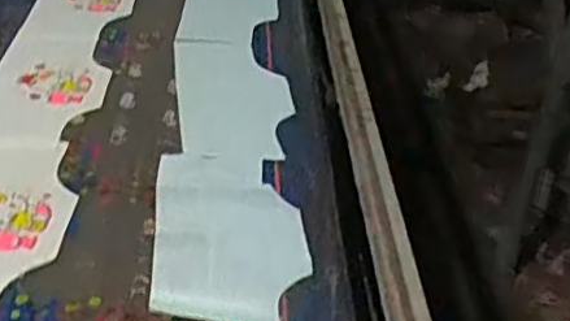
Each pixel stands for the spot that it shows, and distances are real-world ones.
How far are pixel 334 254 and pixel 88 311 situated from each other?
22.5 cm

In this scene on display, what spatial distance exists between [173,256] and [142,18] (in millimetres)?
509

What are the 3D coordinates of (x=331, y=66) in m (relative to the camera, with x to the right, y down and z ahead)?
(0.065, -0.130, 1.076)

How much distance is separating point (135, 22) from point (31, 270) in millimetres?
519

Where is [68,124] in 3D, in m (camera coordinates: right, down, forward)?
(-0.235, -0.039, 0.842)

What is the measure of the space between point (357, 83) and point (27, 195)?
0.494 meters

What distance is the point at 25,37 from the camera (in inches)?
39.07

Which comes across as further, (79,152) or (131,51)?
(131,51)

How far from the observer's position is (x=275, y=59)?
1055 mm

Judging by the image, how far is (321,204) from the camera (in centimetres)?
77.1

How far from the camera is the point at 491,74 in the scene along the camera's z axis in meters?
2.724

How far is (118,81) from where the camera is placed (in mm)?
935

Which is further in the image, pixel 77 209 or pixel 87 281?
pixel 77 209

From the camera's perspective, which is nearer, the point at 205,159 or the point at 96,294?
the point at 96,294

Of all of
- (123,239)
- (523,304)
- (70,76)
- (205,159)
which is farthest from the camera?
(523,304)

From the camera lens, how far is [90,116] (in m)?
0.865

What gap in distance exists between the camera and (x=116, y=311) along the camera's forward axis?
0.624 meters

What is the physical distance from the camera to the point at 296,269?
2.240 feet

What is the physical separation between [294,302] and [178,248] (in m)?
0.116

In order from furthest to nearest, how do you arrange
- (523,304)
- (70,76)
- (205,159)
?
1. (523,304)
2. (70,76)
3. (205,159)

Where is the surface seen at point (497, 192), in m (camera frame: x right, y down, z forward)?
(0.692, 0.105, 2.540)

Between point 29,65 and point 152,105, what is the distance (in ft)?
0.585

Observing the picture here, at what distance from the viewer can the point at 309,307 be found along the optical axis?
0.655m
